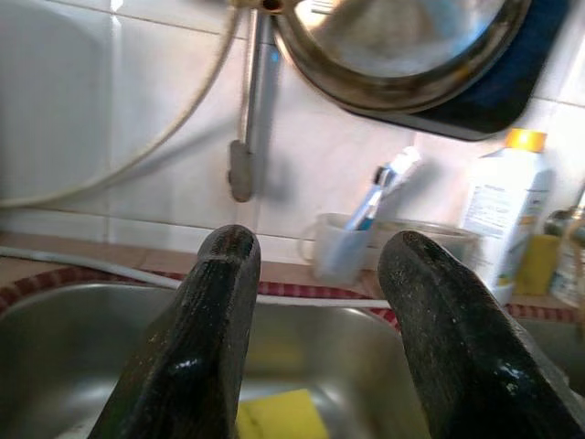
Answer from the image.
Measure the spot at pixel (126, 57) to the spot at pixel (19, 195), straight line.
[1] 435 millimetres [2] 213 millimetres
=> 2
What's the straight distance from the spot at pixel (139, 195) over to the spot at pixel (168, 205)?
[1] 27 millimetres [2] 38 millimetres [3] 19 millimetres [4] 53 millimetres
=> 2
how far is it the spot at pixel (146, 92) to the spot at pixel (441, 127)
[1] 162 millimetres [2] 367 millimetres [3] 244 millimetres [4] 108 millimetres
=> 2
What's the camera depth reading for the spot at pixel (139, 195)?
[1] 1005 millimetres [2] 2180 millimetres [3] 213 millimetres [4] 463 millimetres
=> 4
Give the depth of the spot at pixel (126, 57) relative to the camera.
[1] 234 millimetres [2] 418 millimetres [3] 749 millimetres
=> 2
